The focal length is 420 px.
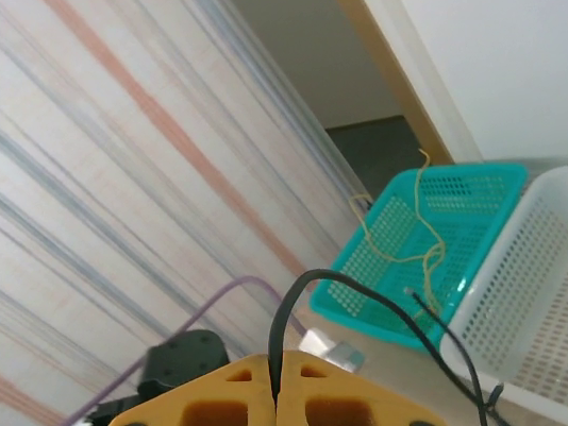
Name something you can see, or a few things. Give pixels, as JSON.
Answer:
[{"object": "black cable", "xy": [294, 297]}, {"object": "yellow cable", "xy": [420, 219]}]

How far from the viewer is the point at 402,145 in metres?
2.849

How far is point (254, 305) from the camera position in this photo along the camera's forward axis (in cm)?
93.0

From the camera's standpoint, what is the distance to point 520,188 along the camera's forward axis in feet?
2.067

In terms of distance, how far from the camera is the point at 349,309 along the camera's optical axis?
2.517ft

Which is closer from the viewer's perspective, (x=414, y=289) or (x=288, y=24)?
(x=414, y=289)

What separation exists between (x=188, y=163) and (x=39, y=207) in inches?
10.93

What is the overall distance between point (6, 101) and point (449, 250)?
78.8 cm

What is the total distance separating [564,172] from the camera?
600 millimetres

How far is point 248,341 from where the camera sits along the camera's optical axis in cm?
92.4

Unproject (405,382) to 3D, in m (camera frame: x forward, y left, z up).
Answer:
(0.630, -0.184, -0.258)

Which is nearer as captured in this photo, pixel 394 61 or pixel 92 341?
pixel 92 341

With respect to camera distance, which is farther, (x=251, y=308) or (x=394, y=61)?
(x=251, y=308)

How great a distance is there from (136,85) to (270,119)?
11.51 inches

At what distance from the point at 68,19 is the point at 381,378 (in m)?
0.788

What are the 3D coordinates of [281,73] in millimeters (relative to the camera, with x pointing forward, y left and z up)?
(911, 6, 301)

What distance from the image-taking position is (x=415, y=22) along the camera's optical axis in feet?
2.318

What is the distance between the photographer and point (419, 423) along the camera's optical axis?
0.063m
